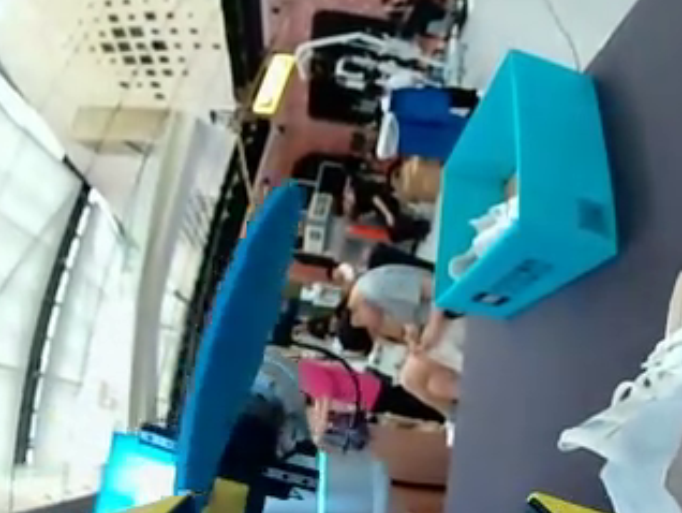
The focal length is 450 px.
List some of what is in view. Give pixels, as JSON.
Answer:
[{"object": "insole", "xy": [236, 335]}]

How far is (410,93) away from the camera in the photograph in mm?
3670

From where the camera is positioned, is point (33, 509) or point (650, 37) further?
point (33, 509)

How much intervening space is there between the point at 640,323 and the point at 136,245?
21.888ft

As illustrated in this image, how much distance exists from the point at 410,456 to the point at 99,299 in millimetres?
5098

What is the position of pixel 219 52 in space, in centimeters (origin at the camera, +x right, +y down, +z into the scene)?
(-181.8, -314.0, 620.8)

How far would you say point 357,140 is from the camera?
22.589ft

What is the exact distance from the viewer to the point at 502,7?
3.68 m

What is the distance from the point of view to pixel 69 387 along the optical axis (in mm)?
5422

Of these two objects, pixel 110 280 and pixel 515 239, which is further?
pixel 110 280

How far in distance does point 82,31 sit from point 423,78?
14.617ft

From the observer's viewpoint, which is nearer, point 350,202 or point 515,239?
point 515,239

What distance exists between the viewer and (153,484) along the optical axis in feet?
4.45

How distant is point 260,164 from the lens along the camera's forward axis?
7302 millimetres

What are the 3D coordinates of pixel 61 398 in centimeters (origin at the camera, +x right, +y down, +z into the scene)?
(-401.7, 181.5, 530.6)

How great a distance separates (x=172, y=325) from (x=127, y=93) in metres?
3.77

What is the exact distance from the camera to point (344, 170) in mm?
7120

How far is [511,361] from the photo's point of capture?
0.73m
